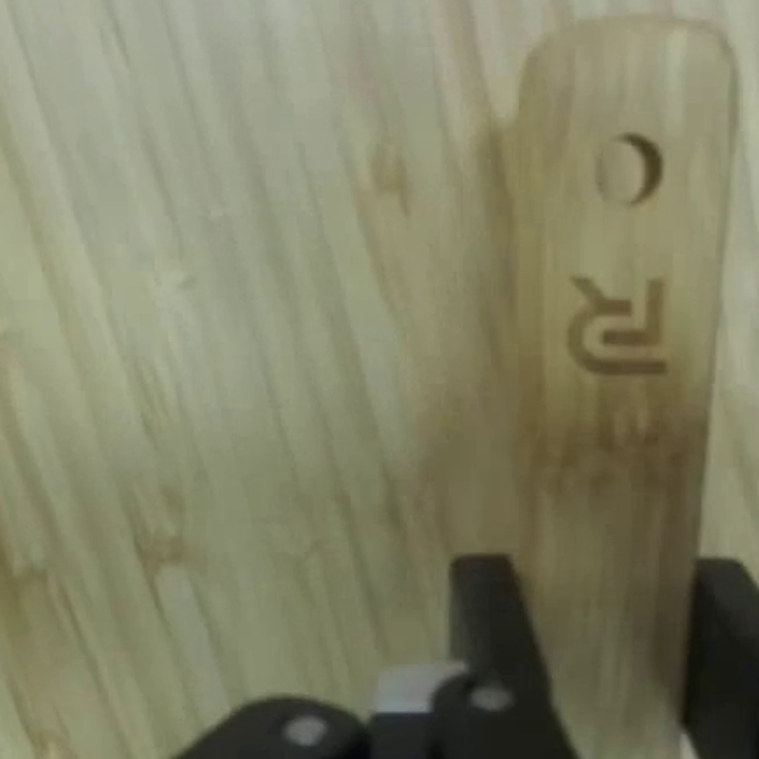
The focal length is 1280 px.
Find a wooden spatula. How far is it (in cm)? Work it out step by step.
Pixel: (624, 134)
Opposite edges: (518, 420), (705, 437)
Apparent size = √((705 − 518)² + (437 − 420)²) = 188 px
Physical size ≈ 2.3 cm
Depth = focal length × physical size / apparent size = 1280 × 2.3 / 188 = 15.7 cm
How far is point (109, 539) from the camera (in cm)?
19.8
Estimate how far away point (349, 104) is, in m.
0.179
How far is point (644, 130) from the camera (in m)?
0.146
